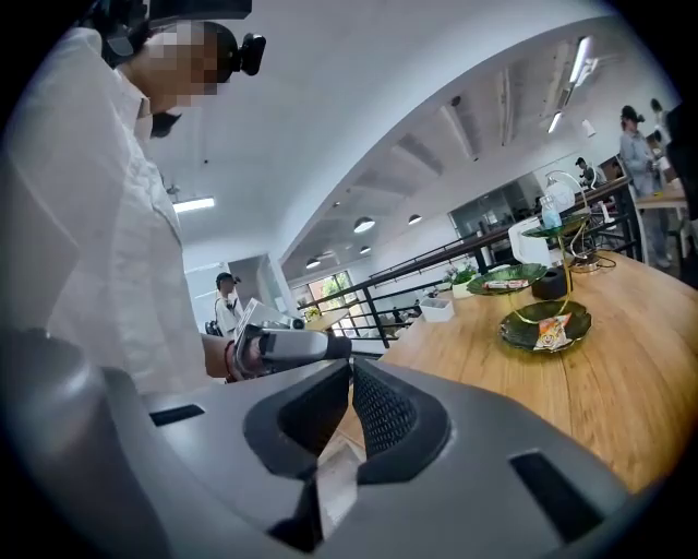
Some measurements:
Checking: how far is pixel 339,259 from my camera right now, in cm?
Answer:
664.8 cm
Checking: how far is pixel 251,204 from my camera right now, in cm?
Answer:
310.2 cm
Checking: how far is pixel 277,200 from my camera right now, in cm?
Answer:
294.6 cm
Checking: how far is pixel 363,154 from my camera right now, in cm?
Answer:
142.7 cm
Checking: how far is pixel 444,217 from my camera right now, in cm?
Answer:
515.4 cm
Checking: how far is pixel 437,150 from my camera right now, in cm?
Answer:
358.7 cm
